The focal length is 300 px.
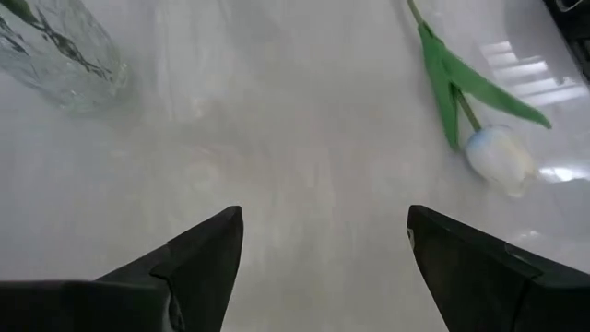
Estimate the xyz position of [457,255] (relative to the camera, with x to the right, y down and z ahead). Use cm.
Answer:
(4.2, 2.3, 7.8)

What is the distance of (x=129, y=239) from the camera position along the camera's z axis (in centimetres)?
20.9

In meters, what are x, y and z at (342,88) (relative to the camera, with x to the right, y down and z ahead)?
(0.038, -0.068, 0.252)

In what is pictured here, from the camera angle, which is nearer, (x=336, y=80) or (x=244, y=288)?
(x=244, y=288)

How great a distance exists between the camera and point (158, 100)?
0.245 meters

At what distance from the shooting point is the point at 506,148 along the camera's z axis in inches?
7.84

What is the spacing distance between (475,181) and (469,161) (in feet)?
0.062

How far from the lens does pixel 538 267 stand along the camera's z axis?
0.202 ft

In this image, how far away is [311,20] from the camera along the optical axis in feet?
0.897

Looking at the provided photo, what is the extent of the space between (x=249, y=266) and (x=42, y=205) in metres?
0.158

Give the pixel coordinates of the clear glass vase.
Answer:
(60,51)

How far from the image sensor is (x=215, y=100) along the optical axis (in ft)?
0.807

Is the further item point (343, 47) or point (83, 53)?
point (343, 47)

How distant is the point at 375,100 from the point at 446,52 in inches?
2.73

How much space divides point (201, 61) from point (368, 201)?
0.183 m

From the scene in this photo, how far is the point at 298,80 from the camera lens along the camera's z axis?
254mm

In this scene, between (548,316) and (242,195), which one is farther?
(242,195)

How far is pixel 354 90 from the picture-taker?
9.94 inches
